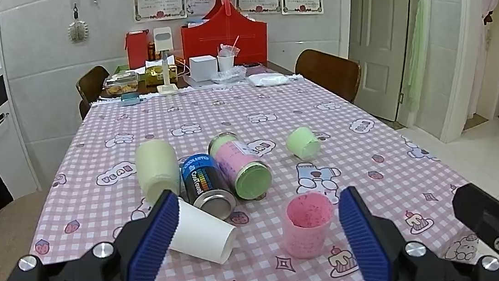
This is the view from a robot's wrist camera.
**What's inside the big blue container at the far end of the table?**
The big container at the far end is red, not blue, and I can't see what's inside it.

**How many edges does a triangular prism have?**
A triangular prism has nine edges.

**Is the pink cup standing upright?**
Yes, the pink cup is upright on the table.

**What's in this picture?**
A table with a checked cartoon-print cloth holds several cups and drink cans, with chairs, a red container and other clutter at the far end and a door behind.

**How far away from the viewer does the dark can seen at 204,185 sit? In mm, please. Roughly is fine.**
Maybe 390 mm.

